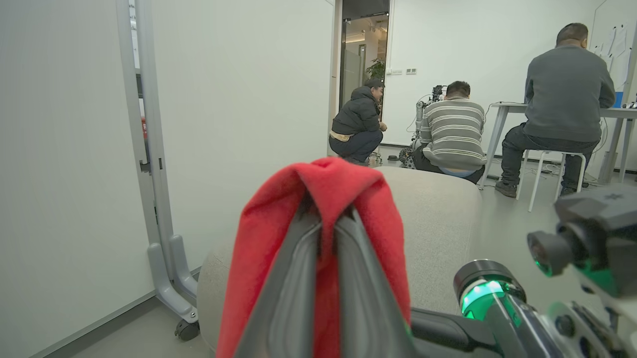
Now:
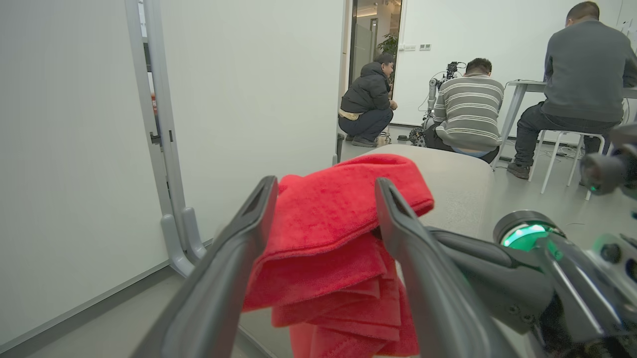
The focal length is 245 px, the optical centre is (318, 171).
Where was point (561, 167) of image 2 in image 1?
[546, 184]
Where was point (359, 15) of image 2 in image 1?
[348, 41]
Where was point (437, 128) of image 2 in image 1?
[424, 149]
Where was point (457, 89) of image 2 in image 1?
[440, 112]
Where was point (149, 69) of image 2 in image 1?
[141, 97]
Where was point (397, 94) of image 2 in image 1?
[386, 116]
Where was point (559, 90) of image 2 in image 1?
[539, 112]
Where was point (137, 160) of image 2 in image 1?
[125, 188]
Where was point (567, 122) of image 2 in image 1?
[548, 142]
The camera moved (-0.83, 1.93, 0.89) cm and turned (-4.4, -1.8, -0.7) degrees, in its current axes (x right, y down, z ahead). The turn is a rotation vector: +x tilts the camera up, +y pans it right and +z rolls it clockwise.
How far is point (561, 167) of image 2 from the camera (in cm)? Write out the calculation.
Same point in image 1: (546, 184)
Lens distortion: too large to triangulate
Estimated depth ≈ 205.2 cm
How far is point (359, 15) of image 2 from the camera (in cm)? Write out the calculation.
Same point in image 1: (348, 41)
Lens distortion: small
Without the rotation = (348, 41) rotated by (4.4, 1.8, 0.7) degrees = (359, 16)
Shift in y = 16 - 15 = 1 px, too small to triangulate
Estimated depth ≈ 386.4 cm
